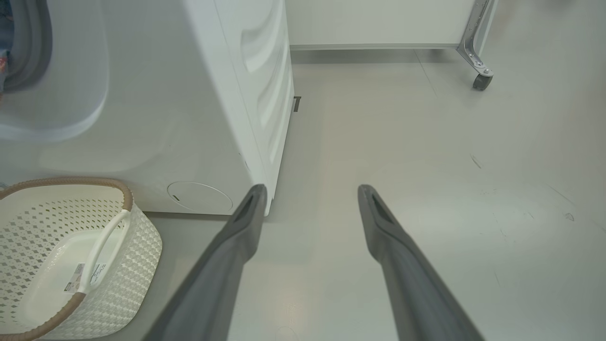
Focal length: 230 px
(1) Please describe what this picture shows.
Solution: A gripper with two dark fingers is held above a pale grey floor, with a white front-loading machine and a white laundry basket on the left and a metal leg on a caster in the background.
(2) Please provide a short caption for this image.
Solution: Gripper facing a laundry area
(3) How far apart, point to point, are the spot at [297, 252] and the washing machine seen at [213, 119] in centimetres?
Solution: 29
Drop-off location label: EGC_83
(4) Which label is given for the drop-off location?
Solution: The drop-off location label is EGC_83.
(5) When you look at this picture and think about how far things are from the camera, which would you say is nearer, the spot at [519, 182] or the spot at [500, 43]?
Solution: spot at [519, 182]
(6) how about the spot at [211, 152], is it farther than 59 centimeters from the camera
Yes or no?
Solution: No.
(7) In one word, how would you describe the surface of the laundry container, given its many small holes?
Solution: Perforated
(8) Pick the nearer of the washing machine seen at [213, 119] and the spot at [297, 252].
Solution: washing machine seen at [213, 119]
